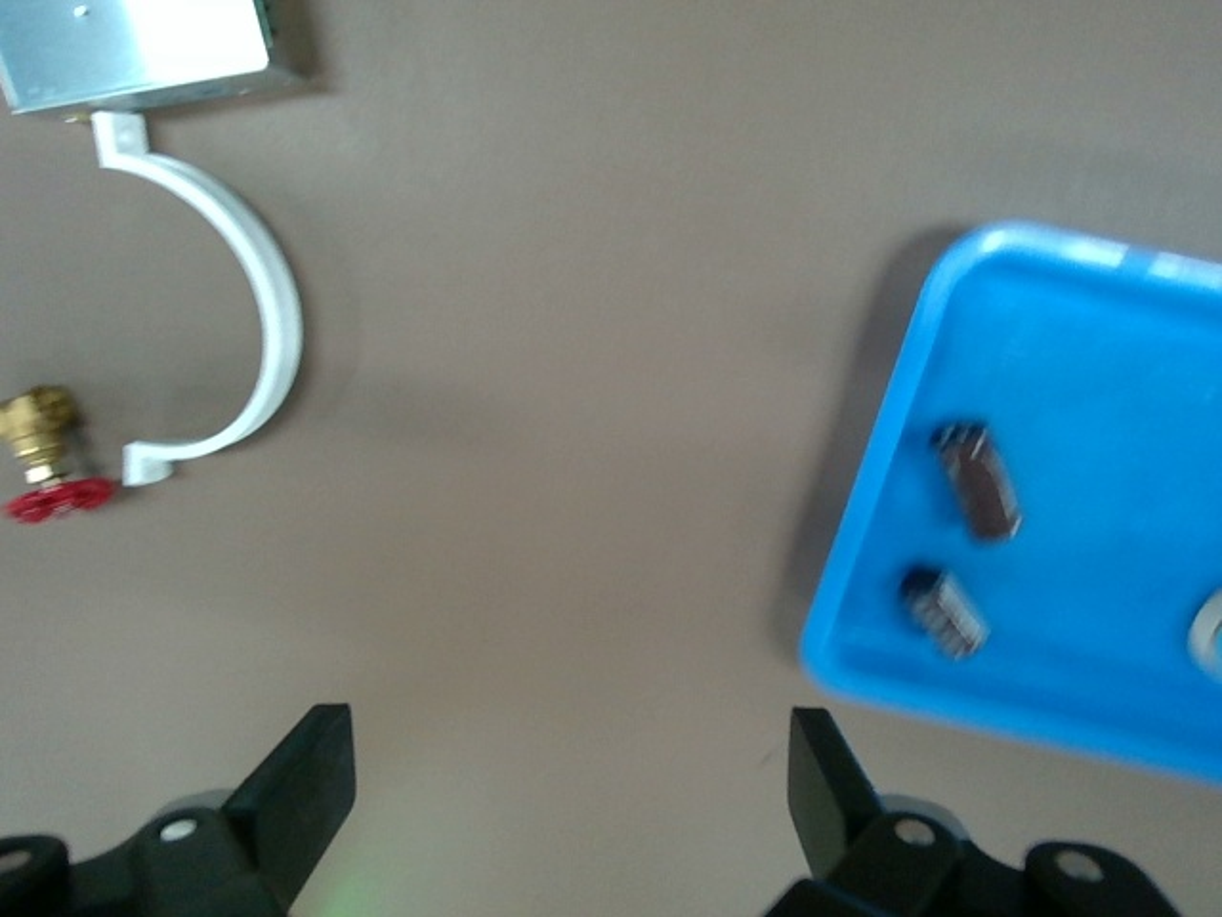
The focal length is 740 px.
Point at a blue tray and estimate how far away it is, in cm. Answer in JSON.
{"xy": [1075, 342], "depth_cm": 37.7}
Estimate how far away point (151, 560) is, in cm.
46.7
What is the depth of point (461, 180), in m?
0.376
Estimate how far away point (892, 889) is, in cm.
9.1
